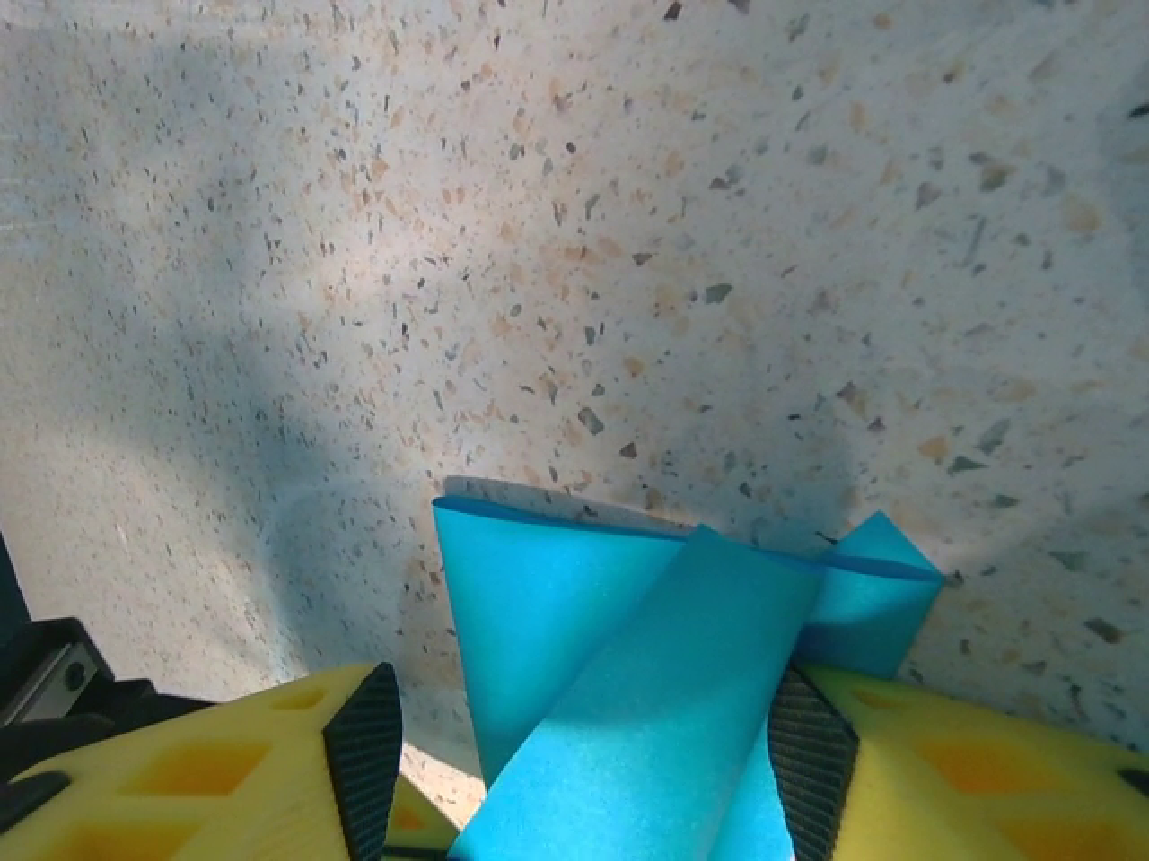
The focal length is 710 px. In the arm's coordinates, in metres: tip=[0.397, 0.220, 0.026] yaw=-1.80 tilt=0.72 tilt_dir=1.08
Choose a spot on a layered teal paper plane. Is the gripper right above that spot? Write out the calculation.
Layered teal paper plane: pixel (629, 653)
Where the gripper would land: (623, 670)
Offset right in the picture ≈ 0.000 m
Offset up in the picture ≈ 0.003 m
Picture right, in the arm's axes = (cos(yaw), sin(yaw)) = (cos(-1.80), sin(-1.80)) = (-0.227, -0.974)
Picture up, in the arm's axes = (-sin(yaw), cos(yaw)) = (0.974, -0.227)
Move = offset right × picture right + offset up × picture up = 0.000 × (-0.227, -0.974) + 0.003 × (0.974, -0.227) = (0.003, -0.001) m
Target = tip + move = (0.397, 0.220) + (0.003, -0.001) = (0.400, 0.219) m
Distance to move = √(0.003² + (-0.001)²) = 0.003 m
Lined up (within 0.02 m)? 0.003 < 0.02, so yes
